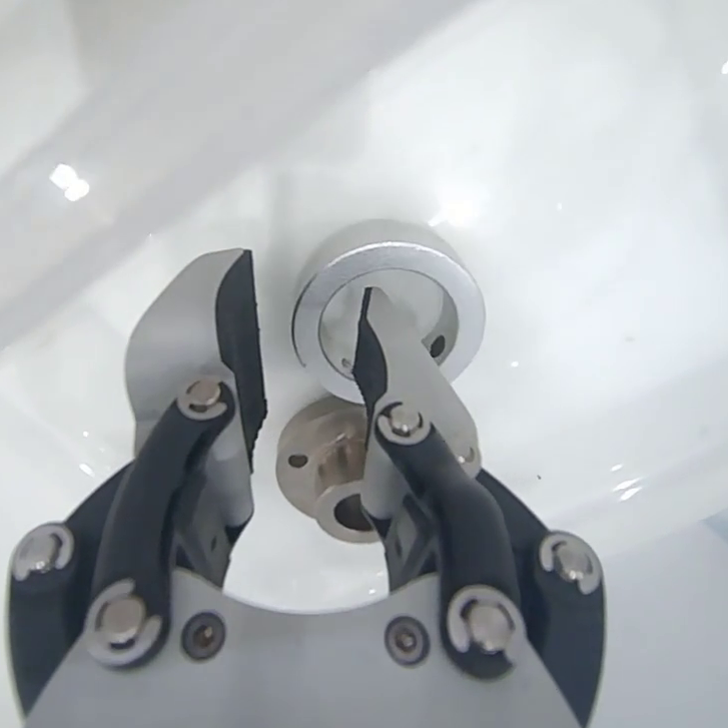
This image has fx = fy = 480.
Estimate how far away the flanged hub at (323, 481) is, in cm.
14.8
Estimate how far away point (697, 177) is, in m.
0.120
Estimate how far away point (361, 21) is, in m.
0.106
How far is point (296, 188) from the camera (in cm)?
12.4
